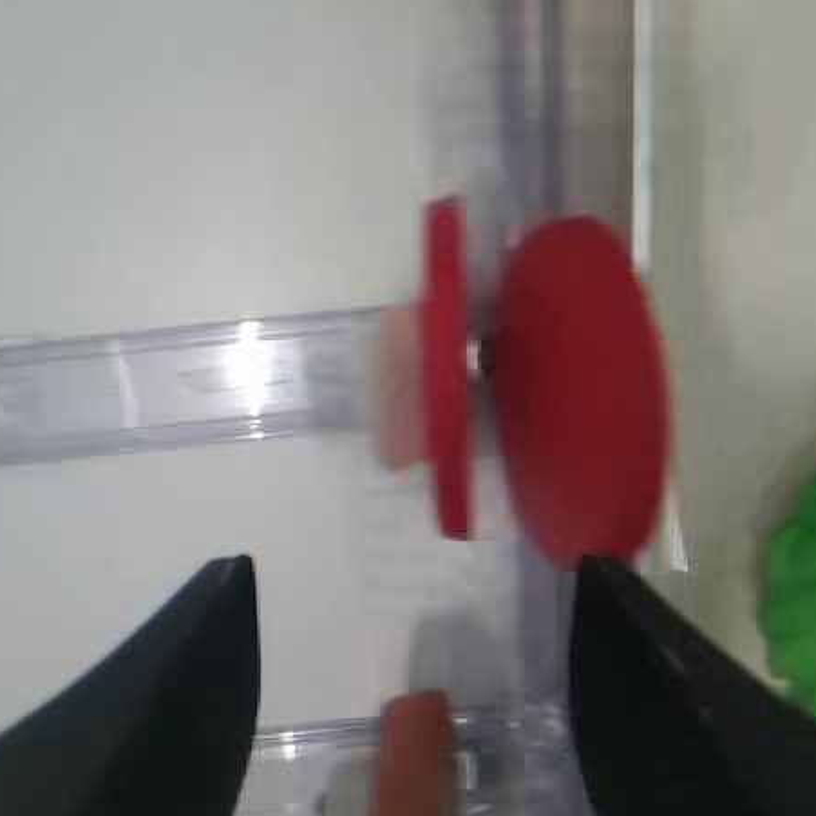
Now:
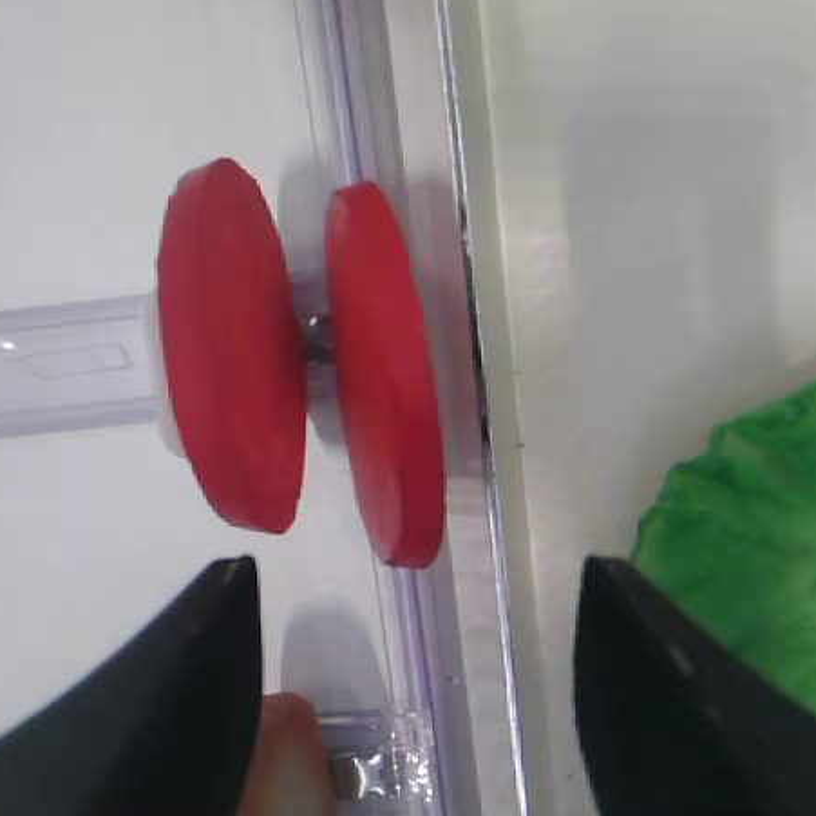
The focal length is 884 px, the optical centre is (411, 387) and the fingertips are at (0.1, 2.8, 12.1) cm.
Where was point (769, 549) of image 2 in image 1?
out of view
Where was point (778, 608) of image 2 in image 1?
out of view
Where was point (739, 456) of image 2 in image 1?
out of view
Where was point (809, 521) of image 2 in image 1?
out of view
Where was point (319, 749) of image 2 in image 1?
[445, 742]
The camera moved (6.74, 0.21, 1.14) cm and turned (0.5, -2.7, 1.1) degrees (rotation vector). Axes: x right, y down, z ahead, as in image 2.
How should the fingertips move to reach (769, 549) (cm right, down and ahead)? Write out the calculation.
Match in image 1: out of view, so can't triangulate
Depth ≈ 22.2 cm
Right of the camera = (x - centre x) * depth / focal length = (769 - 411) * 22.2 / 884 = 9.0 cm
Down from the camera = (y - centre y) * depth / focal length = (549 - 387) * 22.2 / 884 = 4.1 cm
From the fingertips = (right, down, depth) - fingertips = (9.0, 4.1, 22.2) - (0.1, 2.8, 12.1) = (8.9, 1.3, 10.1) cm
Between the fingers? no
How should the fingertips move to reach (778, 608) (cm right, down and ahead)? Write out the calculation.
Match in image 1: out of view, so can't triangulate
Depth ≈ 22.5 cm
Right of the camera = (x - centre x) * depth / focal length = (778 - 411) * 22.5 / 884 = 9.3 cm
Down from the camera = (y - centre y) * depth / focal length = (608 - 387) * 22.5 / 884 = 5.6 cm
From the fingertips = (right, down, depth) - fingertips = (9.3, 5.6, 22.5) - (0.1, 2.8, 12.1) = (9.2, 2.8, 10.4) cm
Between the fingers? no
